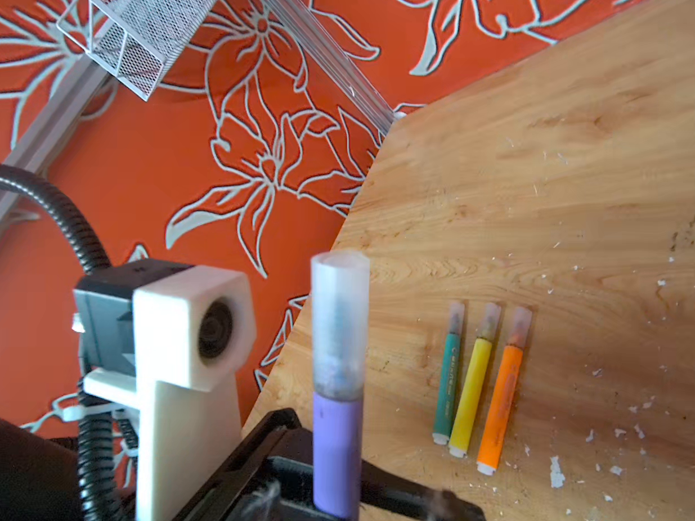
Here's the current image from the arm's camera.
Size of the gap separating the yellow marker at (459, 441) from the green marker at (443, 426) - 1 centimetre
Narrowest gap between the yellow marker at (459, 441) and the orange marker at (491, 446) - 2 centimetres
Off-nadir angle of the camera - 63 degrees
